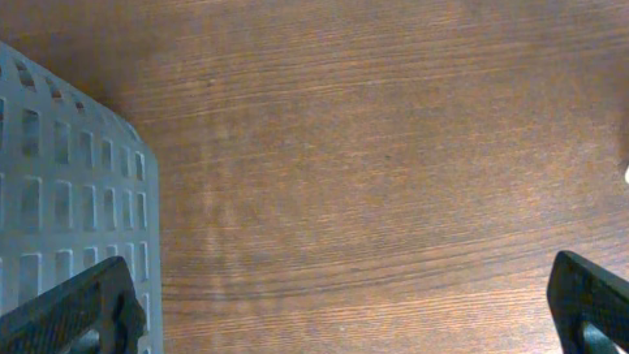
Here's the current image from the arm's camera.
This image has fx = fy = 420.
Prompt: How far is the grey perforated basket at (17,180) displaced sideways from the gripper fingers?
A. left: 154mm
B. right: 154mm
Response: A

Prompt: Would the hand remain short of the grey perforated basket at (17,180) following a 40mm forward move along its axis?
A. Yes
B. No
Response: A

